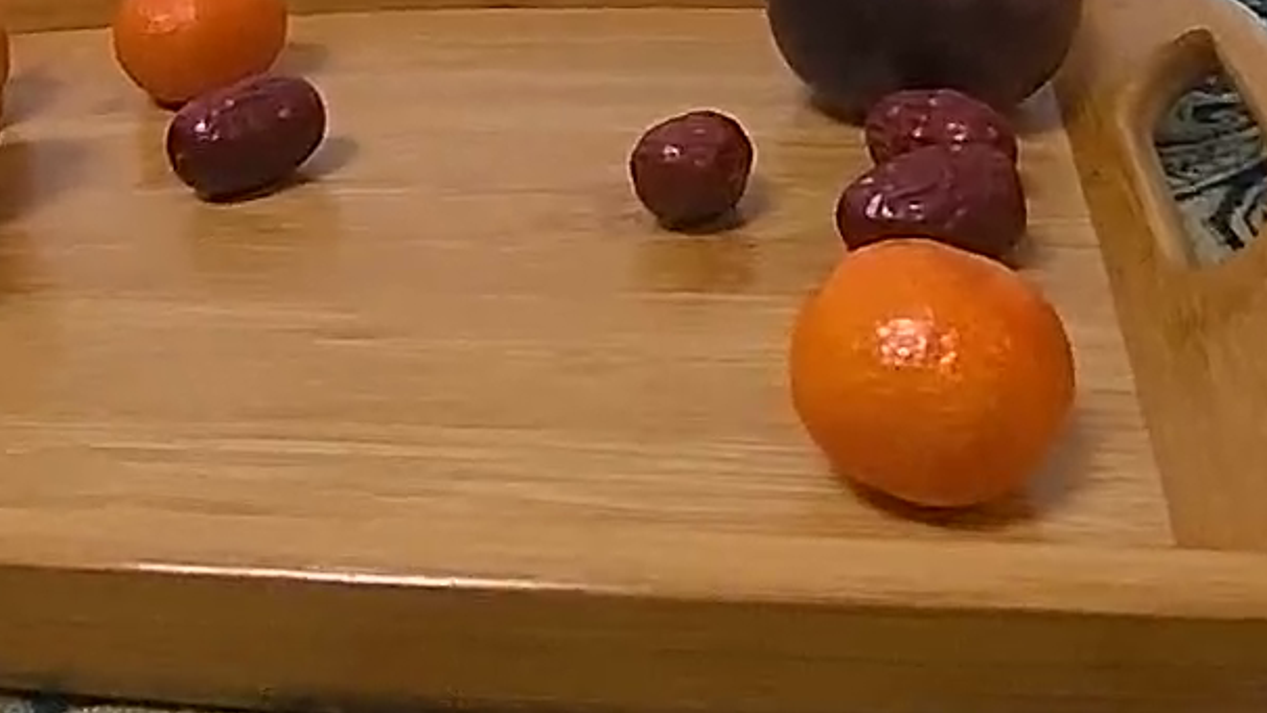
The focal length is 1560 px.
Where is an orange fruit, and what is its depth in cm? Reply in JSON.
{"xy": [933, 369], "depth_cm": 19.2}
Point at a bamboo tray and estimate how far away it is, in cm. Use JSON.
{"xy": [421, 435], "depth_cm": 22.4}
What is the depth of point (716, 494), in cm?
21.2
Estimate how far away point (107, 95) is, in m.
0.343
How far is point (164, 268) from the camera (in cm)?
26.9
